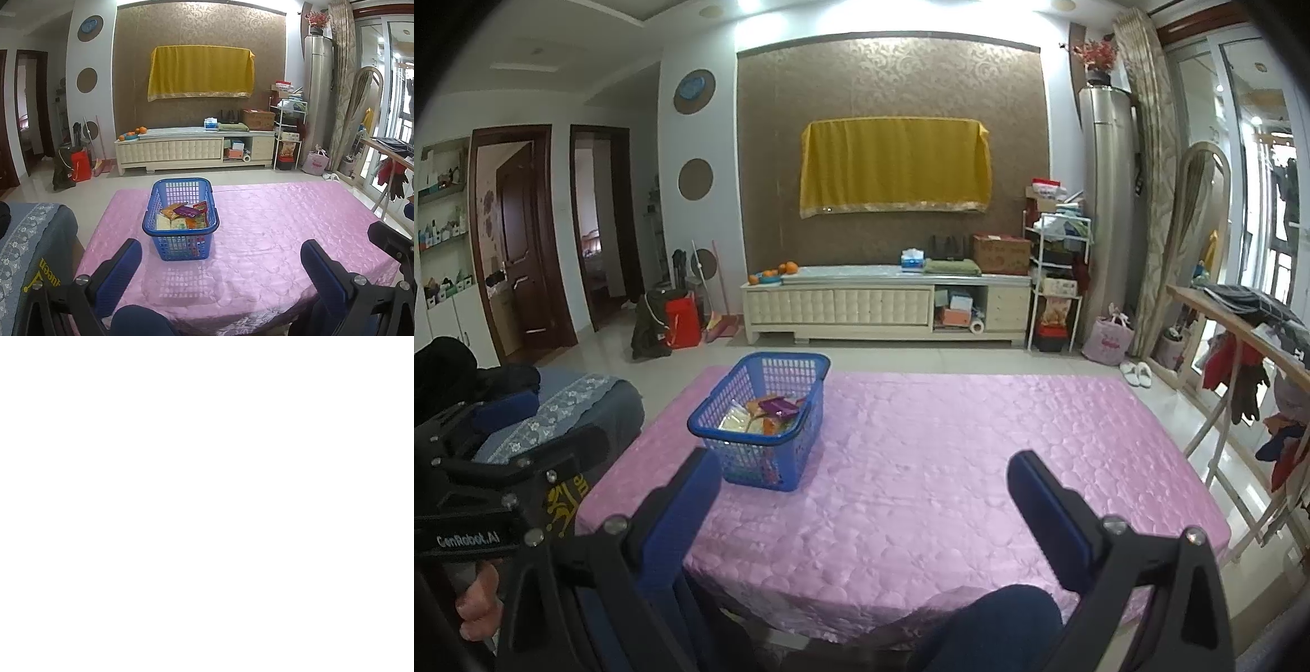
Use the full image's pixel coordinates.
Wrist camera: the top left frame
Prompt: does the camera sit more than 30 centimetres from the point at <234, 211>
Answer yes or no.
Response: Yes

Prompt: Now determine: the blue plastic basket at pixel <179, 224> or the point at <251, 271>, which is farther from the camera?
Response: The blue plastic basket at pixel <179, 224>

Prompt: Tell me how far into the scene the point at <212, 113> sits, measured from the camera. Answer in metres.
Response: 2.117 metres

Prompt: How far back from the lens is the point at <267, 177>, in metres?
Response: 1.888 metres

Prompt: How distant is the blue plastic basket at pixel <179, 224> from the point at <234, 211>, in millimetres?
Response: 237 millimetres

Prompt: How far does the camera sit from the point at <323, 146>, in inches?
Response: 79.0 inches

